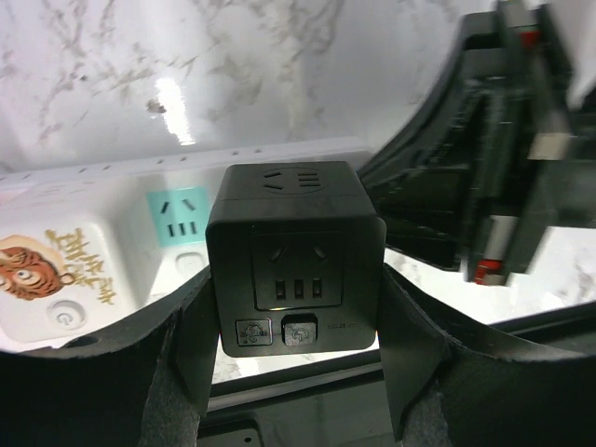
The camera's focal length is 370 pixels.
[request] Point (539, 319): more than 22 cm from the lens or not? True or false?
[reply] True
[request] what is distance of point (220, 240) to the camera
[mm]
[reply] 116 mm
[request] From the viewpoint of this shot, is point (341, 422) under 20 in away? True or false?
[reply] True
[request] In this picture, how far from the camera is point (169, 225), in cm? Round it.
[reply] 20 cm
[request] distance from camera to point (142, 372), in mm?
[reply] 71 mm
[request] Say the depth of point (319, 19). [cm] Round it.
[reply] 20 cm
